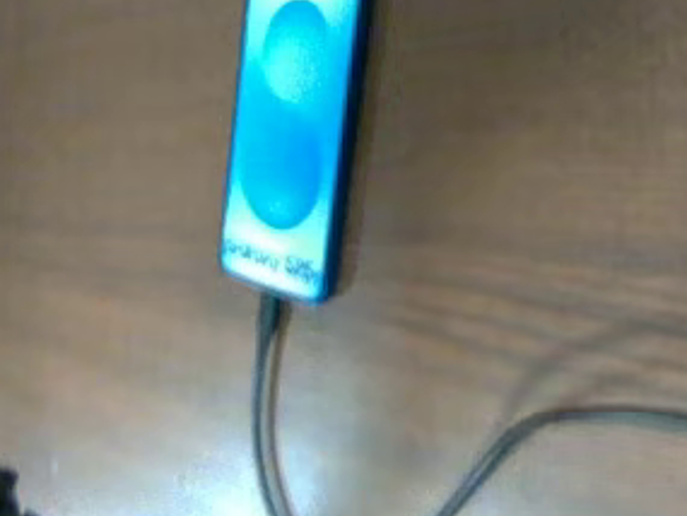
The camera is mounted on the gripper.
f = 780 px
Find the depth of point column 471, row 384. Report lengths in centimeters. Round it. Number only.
30
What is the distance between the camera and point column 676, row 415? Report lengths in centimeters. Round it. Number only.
25
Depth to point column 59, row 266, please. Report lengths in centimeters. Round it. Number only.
52
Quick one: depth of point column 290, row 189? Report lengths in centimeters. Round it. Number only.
35
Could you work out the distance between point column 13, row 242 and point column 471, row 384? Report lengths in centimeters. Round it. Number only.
39
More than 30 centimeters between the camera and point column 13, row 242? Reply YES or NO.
YES
